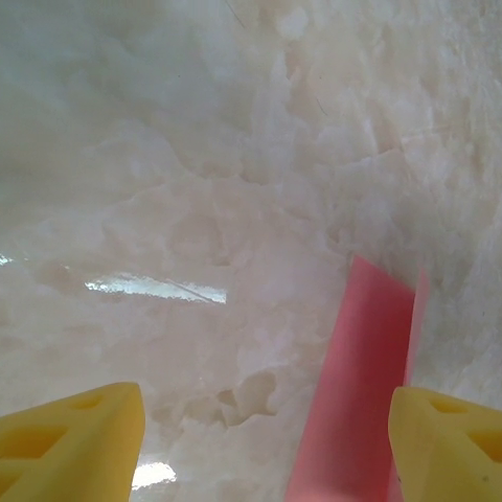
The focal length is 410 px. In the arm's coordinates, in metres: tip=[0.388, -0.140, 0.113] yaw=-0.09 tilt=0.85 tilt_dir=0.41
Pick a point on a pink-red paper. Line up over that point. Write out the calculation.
Pink-red paper: pixel (344, 462)
Where the gripper would land: (92, 324)
Gap right in the image ≈ 0.168 m
Gap up in the image ≈ -0.128 m
Image right, in the arm's axes = (cos(yaw), sin(yaw)) = (cos(-0.09), sin(-0.09)) = (0.996, -0.090)
Image up, in the arm's axes = (-sin(yaw), cos(yaw)) = (0.090, 0.996)
Move = gap right · image right + gap up · image up = 0.168 · (0.996, -0.090) + (-0.128) · (0.090, 0.996) = (0.156, -0.143) m
New position = tip + move = (0.388, -0.140) + (0.156, -0.143) = (0.544, -0.283) m
Length of the move = √(0.156² + (-0.143)²) = 0.212 m
Lined up to begin with (within 0.02 m)? 0.212 ≥ 0.02, so no
